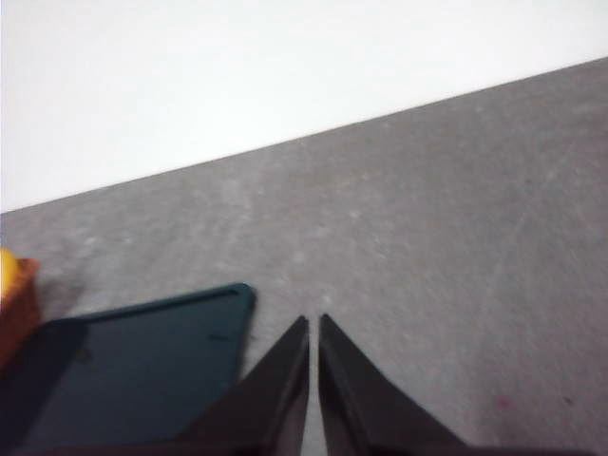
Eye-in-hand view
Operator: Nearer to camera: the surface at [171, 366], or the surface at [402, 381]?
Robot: the surface at [402, 381]
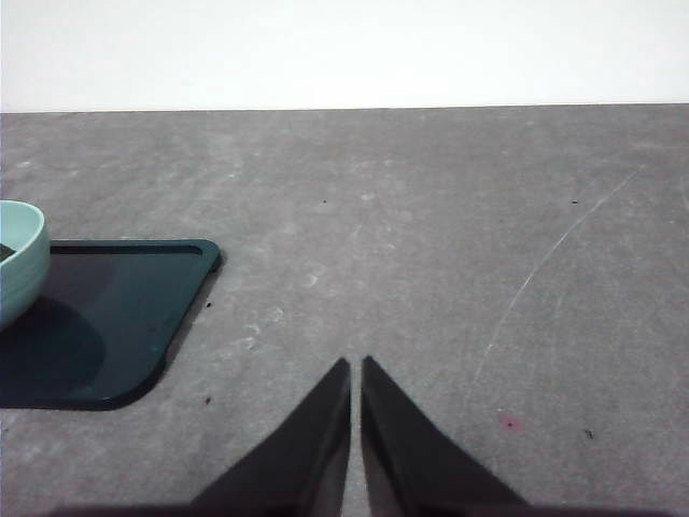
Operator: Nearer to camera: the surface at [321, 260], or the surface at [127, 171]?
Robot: the surface at [321, 260]
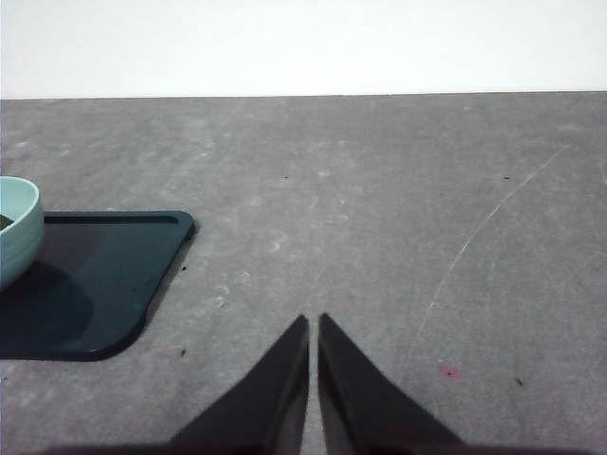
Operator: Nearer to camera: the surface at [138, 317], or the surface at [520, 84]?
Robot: the surface at [138, 317]
